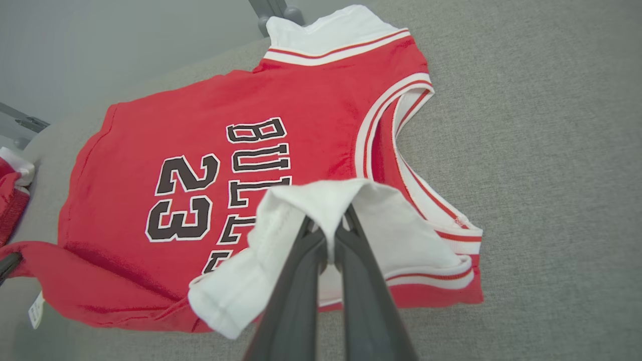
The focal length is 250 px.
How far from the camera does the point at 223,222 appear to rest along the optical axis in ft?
0.714

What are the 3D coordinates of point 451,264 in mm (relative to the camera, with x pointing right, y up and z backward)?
(74, -48, -140)

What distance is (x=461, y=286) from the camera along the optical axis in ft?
0.494

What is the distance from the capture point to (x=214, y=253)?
210 mm

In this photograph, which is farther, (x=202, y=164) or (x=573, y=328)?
(x=202, y=164)

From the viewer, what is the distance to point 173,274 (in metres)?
0.215

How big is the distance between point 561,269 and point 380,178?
0.127 metres

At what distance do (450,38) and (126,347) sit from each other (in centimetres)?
41.0

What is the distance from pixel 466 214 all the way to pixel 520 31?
18.9 centimetres

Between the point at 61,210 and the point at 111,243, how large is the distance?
0.371 feet

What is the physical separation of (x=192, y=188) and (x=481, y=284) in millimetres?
251

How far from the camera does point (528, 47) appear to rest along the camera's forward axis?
21.3cm

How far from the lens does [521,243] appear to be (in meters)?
0.159

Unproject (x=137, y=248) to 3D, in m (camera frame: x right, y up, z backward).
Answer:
(-0.177, -0.067, -0.235)

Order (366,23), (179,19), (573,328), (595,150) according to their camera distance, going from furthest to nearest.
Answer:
(179,19) > (366,23) > (595,150) > (573,328)

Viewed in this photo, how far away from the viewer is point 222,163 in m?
0.244

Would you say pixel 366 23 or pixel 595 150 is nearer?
pixel 595 150

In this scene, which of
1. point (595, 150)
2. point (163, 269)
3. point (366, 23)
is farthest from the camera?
point (366, 23)

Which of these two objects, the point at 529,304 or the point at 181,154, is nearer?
the point at 529,304

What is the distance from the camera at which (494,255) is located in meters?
0.161

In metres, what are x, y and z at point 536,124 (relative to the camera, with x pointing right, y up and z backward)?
(0.165, 0.042, -0.184)

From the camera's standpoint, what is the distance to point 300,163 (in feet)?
0.720

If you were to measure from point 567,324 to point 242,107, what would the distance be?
314 millimetres
